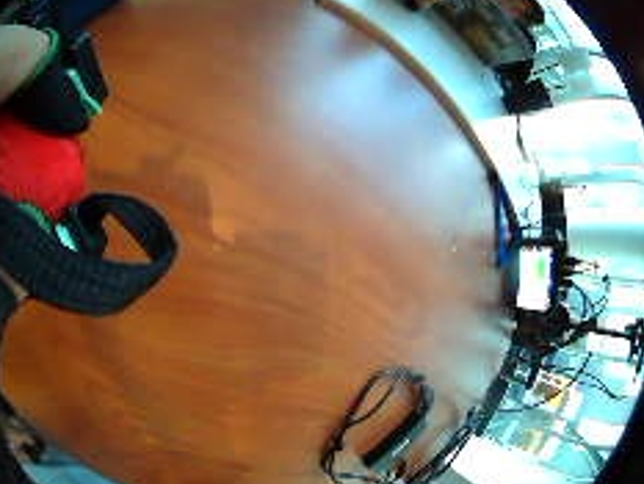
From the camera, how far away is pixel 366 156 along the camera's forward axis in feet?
0.58

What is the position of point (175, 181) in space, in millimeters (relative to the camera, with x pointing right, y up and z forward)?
(-89, 40, 108)

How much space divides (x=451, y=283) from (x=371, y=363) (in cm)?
15.0

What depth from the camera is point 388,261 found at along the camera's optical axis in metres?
0.18

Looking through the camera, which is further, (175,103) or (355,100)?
(355,100)

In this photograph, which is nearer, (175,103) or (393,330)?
(175,103)

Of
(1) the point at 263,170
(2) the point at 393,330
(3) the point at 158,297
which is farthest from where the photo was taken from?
(2) the point at 393,330

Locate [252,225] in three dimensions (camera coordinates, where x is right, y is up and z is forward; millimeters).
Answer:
(-44, 11, 130)

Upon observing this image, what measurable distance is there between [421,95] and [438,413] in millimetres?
476

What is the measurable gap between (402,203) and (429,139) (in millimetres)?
108

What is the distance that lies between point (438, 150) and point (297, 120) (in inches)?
7.29

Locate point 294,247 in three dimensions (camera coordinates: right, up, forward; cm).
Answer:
(-1.9, -0.4, 14.4)

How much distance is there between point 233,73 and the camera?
12.8 centimetres

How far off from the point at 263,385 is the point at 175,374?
0.07 metres

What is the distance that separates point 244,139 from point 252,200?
0.145ft

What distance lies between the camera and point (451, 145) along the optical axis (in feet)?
0.84

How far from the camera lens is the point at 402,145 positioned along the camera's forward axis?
20.2 centimetres

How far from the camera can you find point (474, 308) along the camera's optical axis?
11.46 inches

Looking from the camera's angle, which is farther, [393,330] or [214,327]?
[393,330]

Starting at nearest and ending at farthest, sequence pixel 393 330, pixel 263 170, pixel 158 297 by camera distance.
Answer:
pixel 158 297 < pixel 263 170 < pixel 393 330

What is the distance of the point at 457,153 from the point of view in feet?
0.85

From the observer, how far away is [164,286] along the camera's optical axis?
100 millimetres

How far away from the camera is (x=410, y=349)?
0.21 meters
